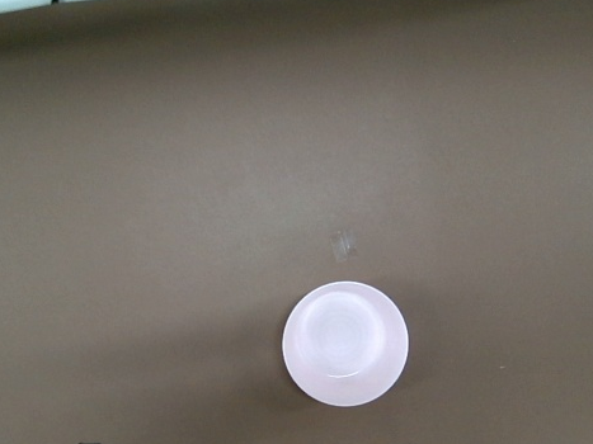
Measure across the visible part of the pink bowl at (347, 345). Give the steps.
True size ≈ 12.5 cm
Edges: (296, 384), (393, 303)
Apparent size = √((393 − 296)² + (384 − 303)²) = 126 px
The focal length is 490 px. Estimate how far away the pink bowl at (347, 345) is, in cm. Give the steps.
Depth = focal length × true size / apparent size = 490 × 12.5 / 126 = 48.6 cm
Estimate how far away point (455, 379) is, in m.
0.51
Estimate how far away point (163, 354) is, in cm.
50.2
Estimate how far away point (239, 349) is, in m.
0.51
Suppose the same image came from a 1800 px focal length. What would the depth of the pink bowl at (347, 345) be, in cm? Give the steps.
Depth = focal length × true size / apparent size = 1800 × 12.5 / 126 = 178.6 cm
